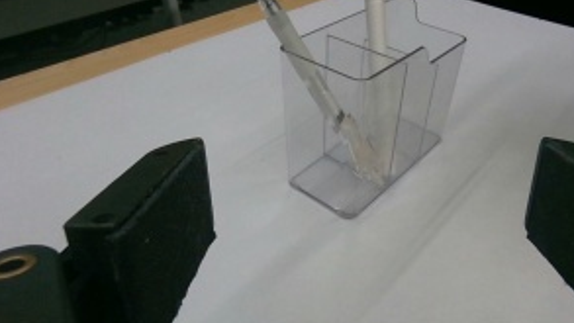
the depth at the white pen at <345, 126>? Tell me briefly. The depth is 9.4 inches.
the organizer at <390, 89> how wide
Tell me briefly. Around 5.8 inches, I'd say.
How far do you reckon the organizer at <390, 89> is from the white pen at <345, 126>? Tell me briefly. Just about 1.3 inches.
